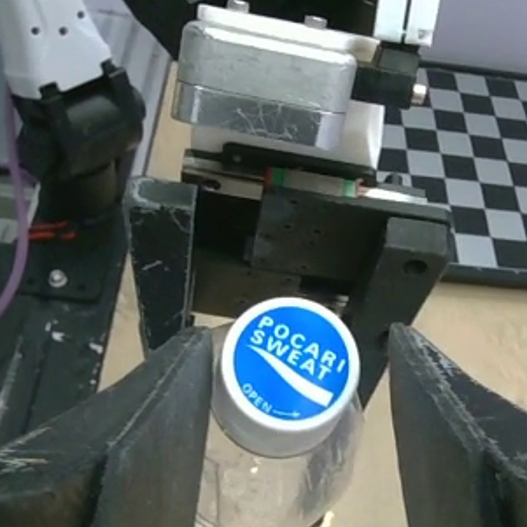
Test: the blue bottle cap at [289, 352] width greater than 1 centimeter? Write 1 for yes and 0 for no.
1
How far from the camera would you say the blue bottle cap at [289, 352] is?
14.0 centimeters from the camera.
